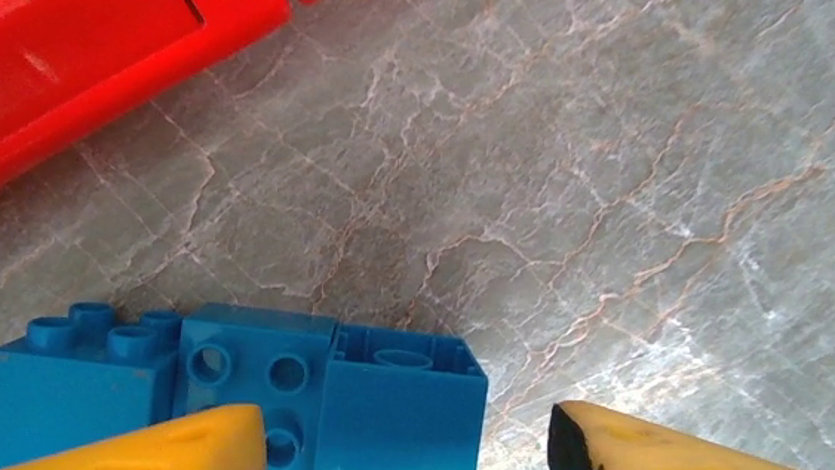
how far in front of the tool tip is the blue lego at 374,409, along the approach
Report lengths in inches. 0.6
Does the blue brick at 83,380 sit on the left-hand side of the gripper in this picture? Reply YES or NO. YES
